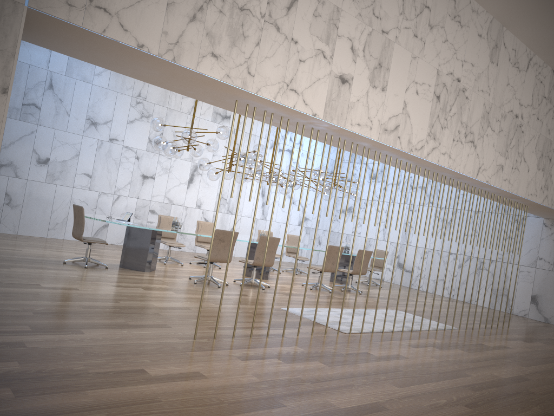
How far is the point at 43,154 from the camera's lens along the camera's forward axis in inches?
429

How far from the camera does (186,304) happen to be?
6455 mm

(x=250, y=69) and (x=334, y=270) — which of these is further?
(x=334, y=270)

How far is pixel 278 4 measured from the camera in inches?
187

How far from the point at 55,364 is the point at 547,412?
4.30m

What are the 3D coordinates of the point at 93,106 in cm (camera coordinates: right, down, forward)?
(-439, -243, 1150)

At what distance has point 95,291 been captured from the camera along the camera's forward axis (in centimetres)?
624

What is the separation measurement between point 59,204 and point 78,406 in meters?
9.24

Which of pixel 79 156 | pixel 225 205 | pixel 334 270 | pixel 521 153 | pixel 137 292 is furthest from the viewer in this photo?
pixel 225 205

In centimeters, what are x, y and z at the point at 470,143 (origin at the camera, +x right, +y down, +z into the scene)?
(298, -99, 737)

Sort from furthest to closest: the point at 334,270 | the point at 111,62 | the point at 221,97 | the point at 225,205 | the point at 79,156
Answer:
the point at 225,205 → the point at 79,156 → the point at 334,270 → the point at 221,97 → the point at 111,62

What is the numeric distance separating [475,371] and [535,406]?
979 mm

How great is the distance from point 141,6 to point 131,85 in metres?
8.68

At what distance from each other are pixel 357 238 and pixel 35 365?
44.3ft

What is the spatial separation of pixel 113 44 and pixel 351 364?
12.3ft

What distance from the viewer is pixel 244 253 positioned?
14814 mm

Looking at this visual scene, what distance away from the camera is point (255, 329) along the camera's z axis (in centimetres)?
571

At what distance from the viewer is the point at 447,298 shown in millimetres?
13153

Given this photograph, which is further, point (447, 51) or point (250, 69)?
point (447, 51)

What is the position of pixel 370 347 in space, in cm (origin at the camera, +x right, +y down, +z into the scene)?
(114, 169, 581)

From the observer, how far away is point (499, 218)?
12.7 metres

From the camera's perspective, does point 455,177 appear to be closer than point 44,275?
No

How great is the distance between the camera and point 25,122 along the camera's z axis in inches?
417
